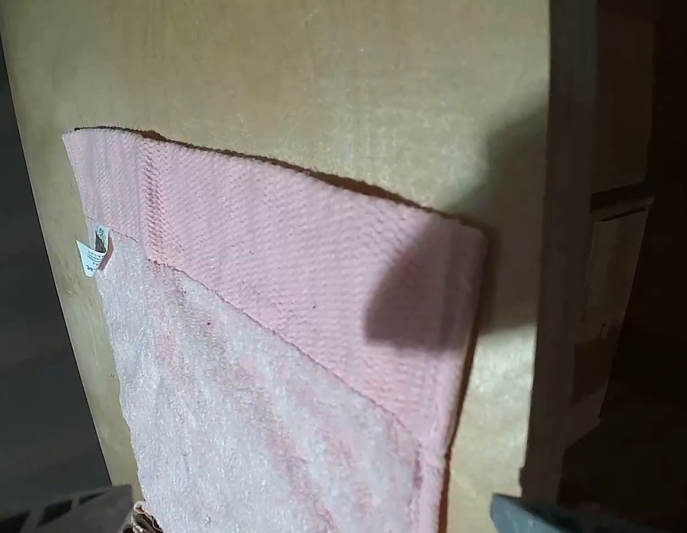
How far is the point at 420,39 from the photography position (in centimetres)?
11.9

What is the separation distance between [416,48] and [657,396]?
82.8 cm

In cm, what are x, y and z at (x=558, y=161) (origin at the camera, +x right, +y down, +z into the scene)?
(4.1, -2.0, 10.4)

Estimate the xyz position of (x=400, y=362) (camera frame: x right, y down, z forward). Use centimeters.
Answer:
(1.5, 2.5, 14.1)

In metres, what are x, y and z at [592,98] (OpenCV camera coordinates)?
(0.050, -0.034, 0.109)

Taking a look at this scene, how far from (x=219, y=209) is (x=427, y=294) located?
9.8 cm

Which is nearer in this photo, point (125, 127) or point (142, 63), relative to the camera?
point (142, 63)

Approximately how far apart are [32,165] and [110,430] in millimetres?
289

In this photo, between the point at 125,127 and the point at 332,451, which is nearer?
the point at 332,451

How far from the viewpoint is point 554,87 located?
0.327 feet

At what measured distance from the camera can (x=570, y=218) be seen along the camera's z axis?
4.33 inches

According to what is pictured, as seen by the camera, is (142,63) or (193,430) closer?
(142,63)

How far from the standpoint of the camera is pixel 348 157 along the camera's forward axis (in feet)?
0.478

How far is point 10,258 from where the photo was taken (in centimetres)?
99.5

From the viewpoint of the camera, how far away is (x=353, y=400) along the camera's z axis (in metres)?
0.160

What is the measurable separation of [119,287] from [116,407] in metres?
0.207

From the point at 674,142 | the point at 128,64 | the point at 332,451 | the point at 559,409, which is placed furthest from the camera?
the point at 674,142

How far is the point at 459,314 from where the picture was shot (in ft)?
0.403

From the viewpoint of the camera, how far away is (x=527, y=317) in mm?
112

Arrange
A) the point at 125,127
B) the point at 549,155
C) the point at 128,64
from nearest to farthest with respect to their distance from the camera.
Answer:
the point at 549,155
the point at 128,64
the point at 125,127

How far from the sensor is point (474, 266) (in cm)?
11.8

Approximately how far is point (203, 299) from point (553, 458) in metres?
0.158

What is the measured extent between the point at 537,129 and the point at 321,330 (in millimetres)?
89
